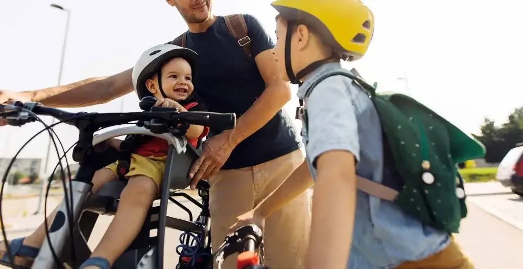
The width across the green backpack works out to 0.23 m.
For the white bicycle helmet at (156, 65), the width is 0.21 m.
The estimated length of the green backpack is 0.39 m.
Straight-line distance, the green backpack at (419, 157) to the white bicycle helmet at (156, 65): 0.97 m.
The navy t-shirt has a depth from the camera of 1.93 m.
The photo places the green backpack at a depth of 1.05 m.
